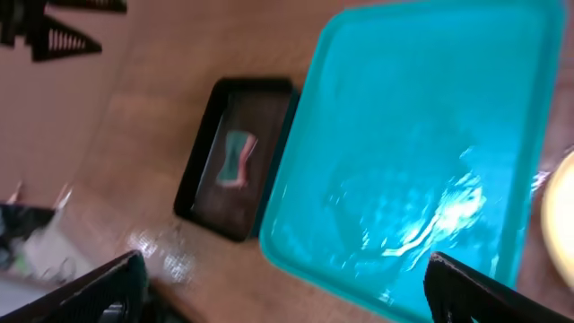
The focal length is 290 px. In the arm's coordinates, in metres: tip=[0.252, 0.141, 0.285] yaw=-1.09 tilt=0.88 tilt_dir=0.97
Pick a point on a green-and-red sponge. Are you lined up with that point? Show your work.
Green-and-red sponge: pixel (235, 161)
Where the gripper would land if lowered vertically: (410, 260)
Error right in the picture ≈ -0.260 m
Error up in the picture ≈ 0.158 m
Picture right, in the arm's axes = (cos(yaw), sin(yaw)) = (cos(-1.09), sin(-1.09)) = (0.462, -0.887)
Picture up, in the arm's axes = (-sin(yaw), cos(yaw)) = (0.887, 0.462)
Move = error right * picture right + error up * picture up = -0.260 * (0.462, -0.887) + 0.158 * (0.887, 0.462) = (0.020, 0.304) m
Target = tip + move = (0.252, 0.141) + (0.020, 0.304) = (0.272, 0.445) m
Length of the move = sqrt(0.020^2 + 0.304^2) = 0.305 m
Lined up (within 0.02 m)? 0.305 >= 0.02, so no
